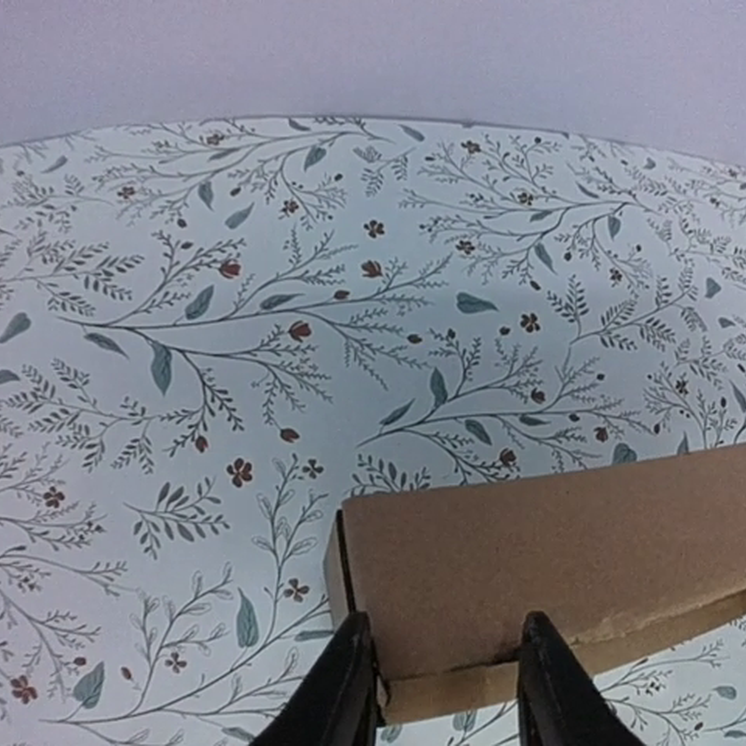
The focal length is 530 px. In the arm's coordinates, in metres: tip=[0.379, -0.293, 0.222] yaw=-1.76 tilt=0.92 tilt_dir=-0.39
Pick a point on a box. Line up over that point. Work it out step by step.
Box: pixel (642, 555)
Going straight down, the gripper lands at: (443, 638)
Gap right in the picture: about 0.055 m
Gap up in the picture: about 0.018 m
Picture right, in the arm's axes = (cos(yaw), sin(yaw)) = (cos(-1.76), sin(-1.76)) = (-0.188, -0.982)
Picture up, in the arm's axes = (-sin(yaw), cos(yaw)) = (0.982, -0.188)
Move = gap right * picture right + gap up * picture up = 0.055 * (-0.188, -0.982) + 0.018 * (0.982, -0.188) = (0.007, -0.057) m
Goal = tip + move = (0.379, -0.293) + (0.007, -0.057) = (0.386, -0.350) m
Length of the move = sqrt(0.007^2 + (-0.057)^2) = 0.057 m
Lined up before moving (within 0.02 m)? 0.057 >= 0.02, so no
